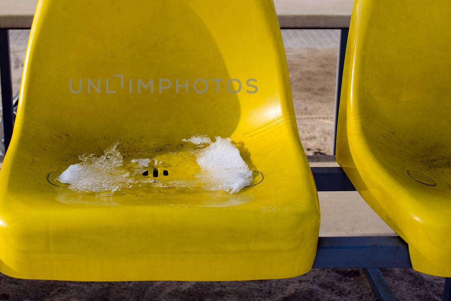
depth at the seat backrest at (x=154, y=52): 4.8 feet
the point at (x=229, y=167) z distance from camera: 4.6 feet
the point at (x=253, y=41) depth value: 4.7 feet
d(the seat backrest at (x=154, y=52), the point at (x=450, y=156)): 1.6 feet
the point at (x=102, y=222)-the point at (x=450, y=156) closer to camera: the point at (x=102, y=222)
